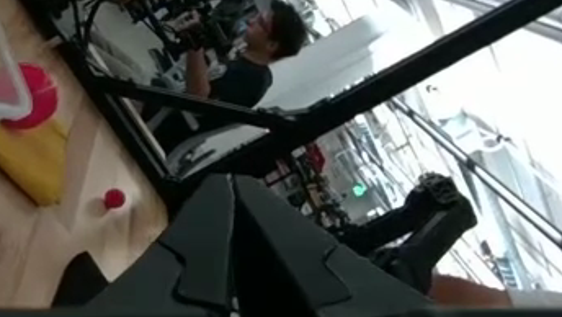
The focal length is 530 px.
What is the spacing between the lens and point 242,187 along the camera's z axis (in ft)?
0.330

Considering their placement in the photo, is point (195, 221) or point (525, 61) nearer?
point (195, 221)

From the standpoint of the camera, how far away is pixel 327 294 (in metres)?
0.064

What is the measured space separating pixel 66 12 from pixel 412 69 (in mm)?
498

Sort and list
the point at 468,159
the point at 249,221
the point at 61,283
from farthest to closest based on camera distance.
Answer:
the point at 468,159 > the point at 61,283 > the point at 249,221

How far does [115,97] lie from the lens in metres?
0.764

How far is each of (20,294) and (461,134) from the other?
4508 millimetres

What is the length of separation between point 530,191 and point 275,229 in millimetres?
4591

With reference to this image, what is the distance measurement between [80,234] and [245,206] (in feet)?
1.496

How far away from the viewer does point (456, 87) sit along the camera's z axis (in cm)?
454.6

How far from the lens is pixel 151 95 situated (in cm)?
74.6

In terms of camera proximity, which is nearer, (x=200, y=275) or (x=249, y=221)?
(x=200, y=275)

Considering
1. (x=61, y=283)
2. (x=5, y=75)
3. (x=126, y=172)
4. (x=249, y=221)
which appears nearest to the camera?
(x=249, y=221)

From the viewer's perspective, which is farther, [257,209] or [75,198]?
[75,198]

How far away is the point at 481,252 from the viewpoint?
4738 mm

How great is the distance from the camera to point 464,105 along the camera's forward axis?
4.584 m

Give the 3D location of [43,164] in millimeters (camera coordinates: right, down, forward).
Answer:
(-213, 6, 451)

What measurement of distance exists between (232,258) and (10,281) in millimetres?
344

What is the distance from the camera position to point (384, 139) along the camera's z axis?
4642 mm

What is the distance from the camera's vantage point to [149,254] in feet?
0.231

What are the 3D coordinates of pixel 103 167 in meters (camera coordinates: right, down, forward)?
(-0.224, 0.012, 0.648)

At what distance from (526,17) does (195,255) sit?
0.802 m

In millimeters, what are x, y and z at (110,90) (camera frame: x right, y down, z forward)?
(-250, -98, 743)
